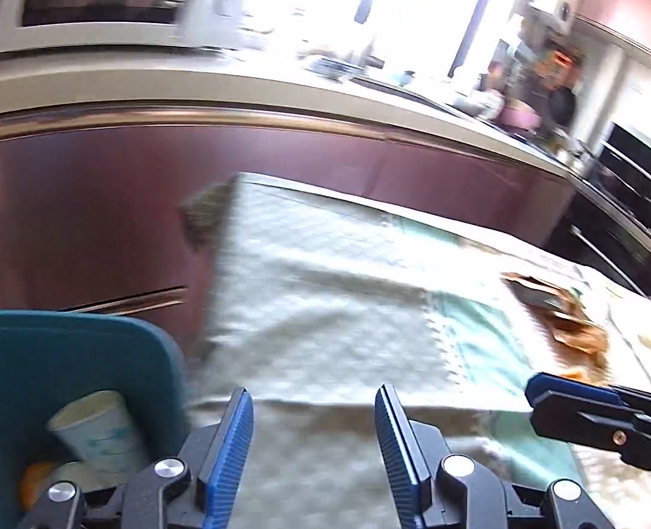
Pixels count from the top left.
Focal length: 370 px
* **camera range to the cup at (100,431):** 9.6 in
* **point (49,159) distance from viewpoint:** 14.0 in
* **range to point (65,336):** 9.0 in
* **point (412,497) or point (50,73) in front:** Point (412,497)
* **deeper of point (229,457) and point (475,152):** Point (475,152)
* **spatial distance the cup at (100,431) to point (475,152):** 40.0 in
* **point (65,336) → point (50,73) length:** 11.9 in
